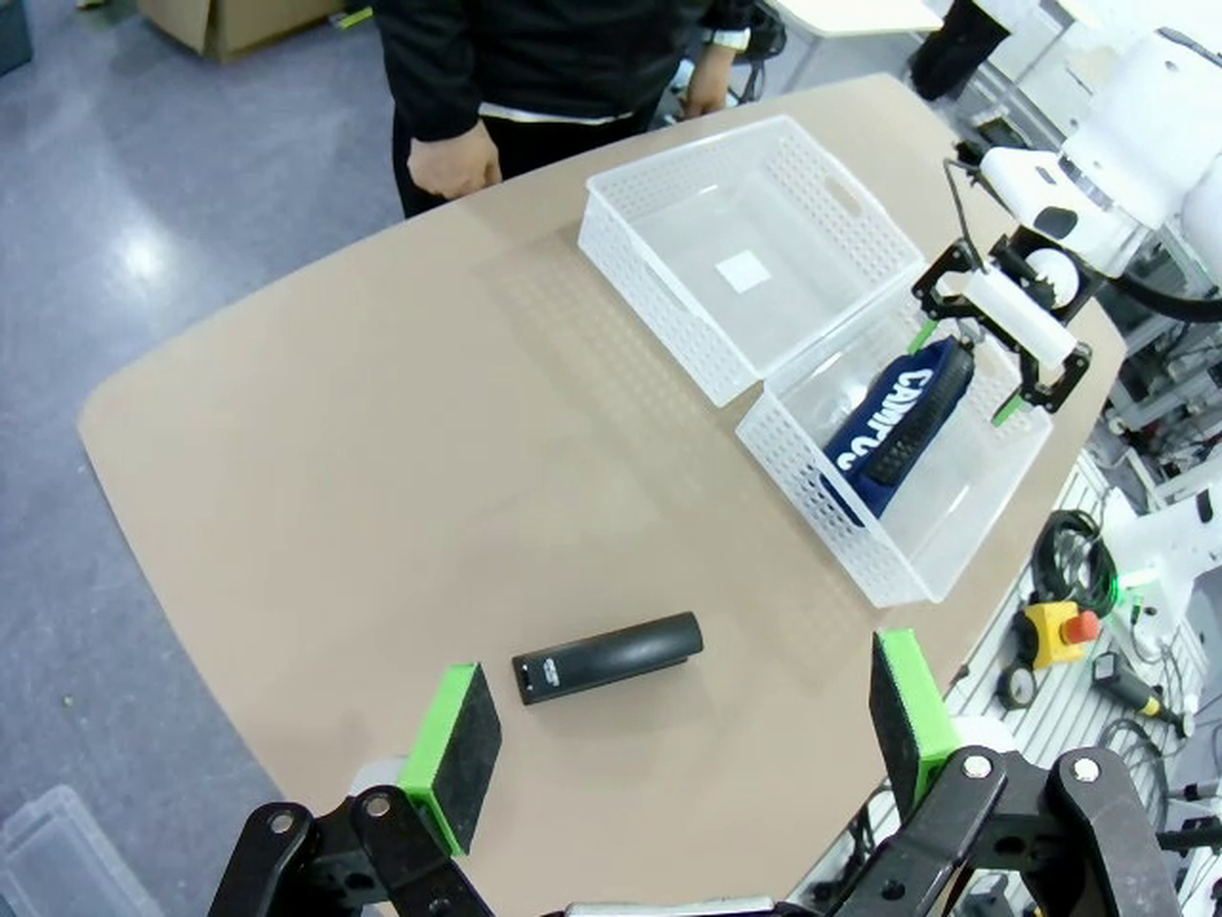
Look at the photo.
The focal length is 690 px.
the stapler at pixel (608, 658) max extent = 11.9 cm
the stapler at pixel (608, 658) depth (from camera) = 41.6 cm
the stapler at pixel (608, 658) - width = 3.1 cm
